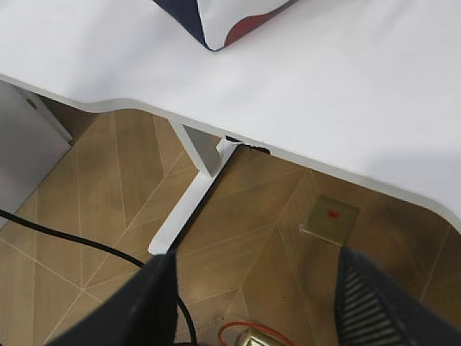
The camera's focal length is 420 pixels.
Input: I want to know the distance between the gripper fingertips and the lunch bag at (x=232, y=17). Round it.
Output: Something like 14 inches.
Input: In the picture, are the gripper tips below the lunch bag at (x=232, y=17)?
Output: Yes.
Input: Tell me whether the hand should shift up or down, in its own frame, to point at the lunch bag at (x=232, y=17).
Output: Go up.
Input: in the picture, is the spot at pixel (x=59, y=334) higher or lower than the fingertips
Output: The spot at pixel (x=59, y=334) is lower in the picture.
